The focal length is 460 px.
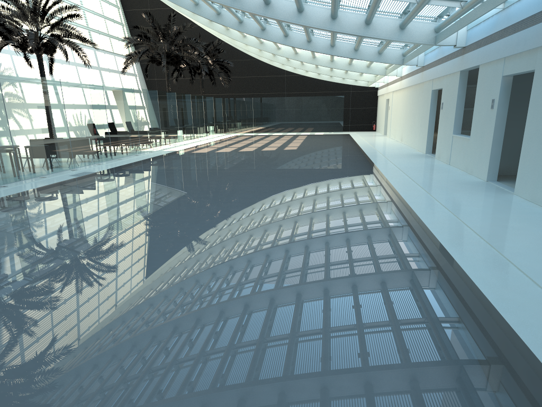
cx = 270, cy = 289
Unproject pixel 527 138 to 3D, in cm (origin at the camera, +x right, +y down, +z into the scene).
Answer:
(482, -284, 868)

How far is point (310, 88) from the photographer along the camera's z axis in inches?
1431

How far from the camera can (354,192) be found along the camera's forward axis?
10048 millimetres

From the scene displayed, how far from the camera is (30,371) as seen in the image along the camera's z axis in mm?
3229

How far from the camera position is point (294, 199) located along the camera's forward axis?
9.33 meters

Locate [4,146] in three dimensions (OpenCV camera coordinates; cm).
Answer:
(-674, -361, 1168)

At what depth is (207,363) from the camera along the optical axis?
3.29 m

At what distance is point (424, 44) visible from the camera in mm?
12948

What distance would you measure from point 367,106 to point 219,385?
123 feet

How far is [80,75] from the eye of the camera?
91.3 feet

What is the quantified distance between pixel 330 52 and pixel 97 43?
19668 millimetres

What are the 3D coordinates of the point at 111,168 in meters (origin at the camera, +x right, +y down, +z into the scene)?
(-5.28, -4.02, 15.31)

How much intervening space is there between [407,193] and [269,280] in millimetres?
5922

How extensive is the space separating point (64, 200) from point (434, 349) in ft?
28.4

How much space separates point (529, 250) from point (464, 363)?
3.13m

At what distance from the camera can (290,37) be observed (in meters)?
18.6

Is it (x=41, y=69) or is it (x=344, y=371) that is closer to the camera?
(x=344, y=371)

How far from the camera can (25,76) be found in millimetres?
12417

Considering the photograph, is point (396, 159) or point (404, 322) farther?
point (396, 159)

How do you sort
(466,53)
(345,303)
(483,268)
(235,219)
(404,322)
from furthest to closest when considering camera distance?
1. (466,53)
2. (235,219)
3. (483,268)
4. (345,303)
5. (404,322)

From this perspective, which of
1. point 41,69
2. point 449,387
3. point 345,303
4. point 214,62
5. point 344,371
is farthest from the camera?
point 214,62

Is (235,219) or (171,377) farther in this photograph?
(235,219)

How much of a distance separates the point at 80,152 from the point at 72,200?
6.50 meters
